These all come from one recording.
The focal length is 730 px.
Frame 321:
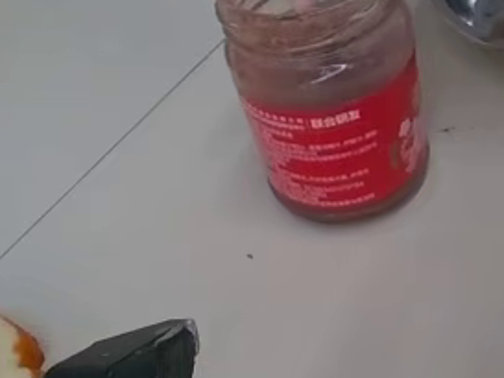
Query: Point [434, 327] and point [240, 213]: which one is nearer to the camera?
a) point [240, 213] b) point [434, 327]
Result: b
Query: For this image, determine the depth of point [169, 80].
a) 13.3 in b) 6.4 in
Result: a
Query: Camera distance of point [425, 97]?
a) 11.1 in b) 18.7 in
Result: a
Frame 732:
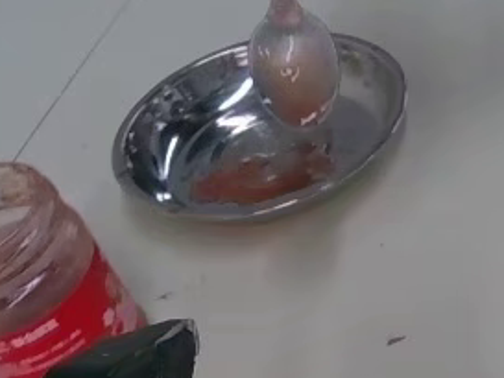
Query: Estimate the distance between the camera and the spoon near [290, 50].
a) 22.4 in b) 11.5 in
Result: b
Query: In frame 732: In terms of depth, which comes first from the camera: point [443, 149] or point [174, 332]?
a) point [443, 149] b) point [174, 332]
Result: b
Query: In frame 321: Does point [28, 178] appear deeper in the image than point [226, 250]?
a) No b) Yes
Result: b
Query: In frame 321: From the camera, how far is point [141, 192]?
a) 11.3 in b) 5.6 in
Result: a
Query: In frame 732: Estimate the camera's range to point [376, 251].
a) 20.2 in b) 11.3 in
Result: b
